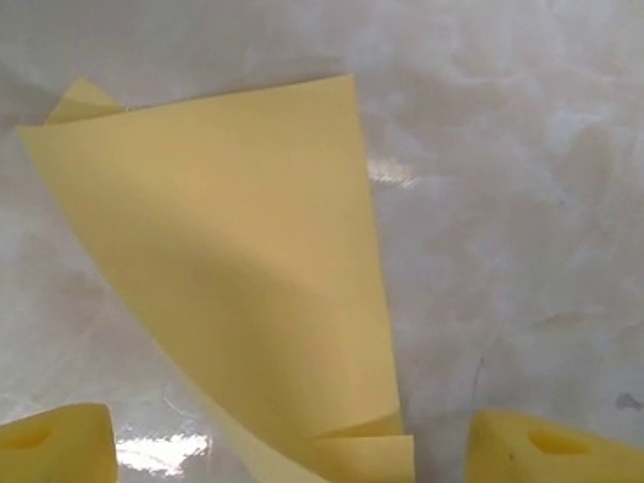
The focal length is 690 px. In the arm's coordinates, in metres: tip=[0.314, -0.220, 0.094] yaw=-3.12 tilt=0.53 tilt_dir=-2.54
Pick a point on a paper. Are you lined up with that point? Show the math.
Paper: at (237, 236)
Where the gripper would land: (143, 277)
Offset right in the image ≈ 0.024 m
Offset up in the image ≈ 0.007 m
Image right, in the arm's axes = (cos(yaw), sin(yaw)) = (cos(-3.12), sin(-3.12)) = (-1.000, -0.022)
Image up, in the arm's axes = (-sin(yaw), cos(yaw)) = (0.022, -1.000)
Move = offset right * image right + offset up * image up = 0.024 * (-1.000, -0.022) + 0.007 * (0.022, -1.000) = (-0.024, -0.008) m
Target = tip + move = (0.314, -0.220) + (-0.024, -0.008) = (0.290, -0.228) m
Distance to move = sqrt((-0.024)^2 + (-0.008)^2) = 0.025 m
Lined up (within 0.02 m)? 0.025 >= 0.02, so no
